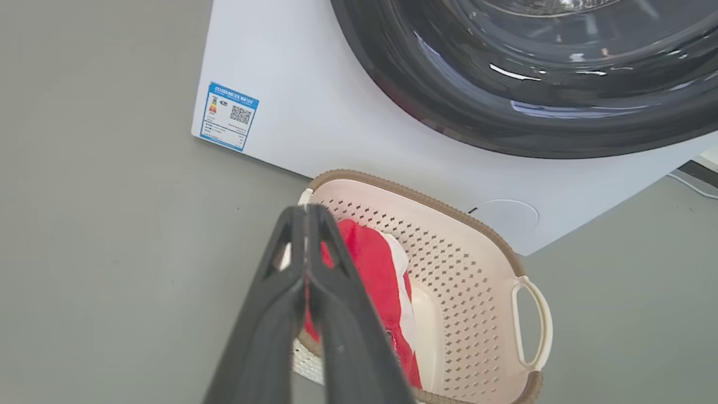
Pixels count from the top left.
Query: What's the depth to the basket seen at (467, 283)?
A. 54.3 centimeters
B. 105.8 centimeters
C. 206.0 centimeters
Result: A
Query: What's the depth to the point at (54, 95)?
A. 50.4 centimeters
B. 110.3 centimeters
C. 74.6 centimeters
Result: A
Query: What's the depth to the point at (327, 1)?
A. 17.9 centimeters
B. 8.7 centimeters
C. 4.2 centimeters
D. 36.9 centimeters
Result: D
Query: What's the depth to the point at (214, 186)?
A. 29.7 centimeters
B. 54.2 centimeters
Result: B
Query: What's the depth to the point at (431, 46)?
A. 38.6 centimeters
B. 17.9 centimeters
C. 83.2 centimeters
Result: A
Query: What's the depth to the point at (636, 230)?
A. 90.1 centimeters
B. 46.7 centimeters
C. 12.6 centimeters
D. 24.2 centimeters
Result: A
